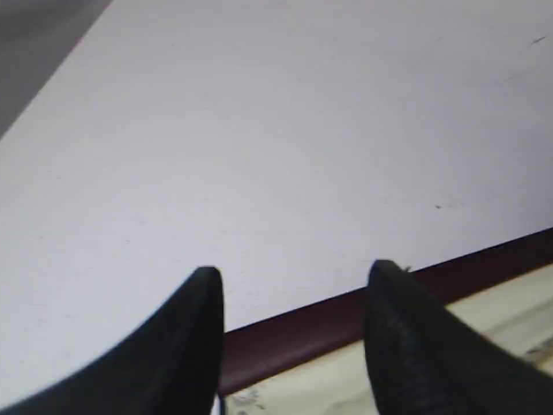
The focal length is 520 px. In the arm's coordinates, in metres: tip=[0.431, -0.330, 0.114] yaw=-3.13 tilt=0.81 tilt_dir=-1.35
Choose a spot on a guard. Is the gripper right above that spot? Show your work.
Guard: at (321, 329)
Spot straight below the gripper: (346, 366)
Offset right in the picture ≈ -0.012 m
Offset up in the picture ≈ 0.017 m
Picture right, in the arm's axes = (cos(yaw), sin(yaw)) = (cos(-3.13), sin(-3.13)) = (-1.000, -0.012)
Picture up, in the arm's axes = (-sin(yaw), cos(yaw)) = (0.012, -1.000)
Move = offset right × picture right + offset up × picture up = -0.012 × (-1.000, -0.012) + 0.017 × (0.012, -1.000) = (0.012, -0.017) m
Goal = tip + move = (0.431, -0.330) + (0.012, -0.017) = (0.443, -0.347) m
Length of the move = √(0.012² + (-0.017)²) = 0.021 m
Lined up (within 0.02 m)? 0.021 ≥ 0.02, so no
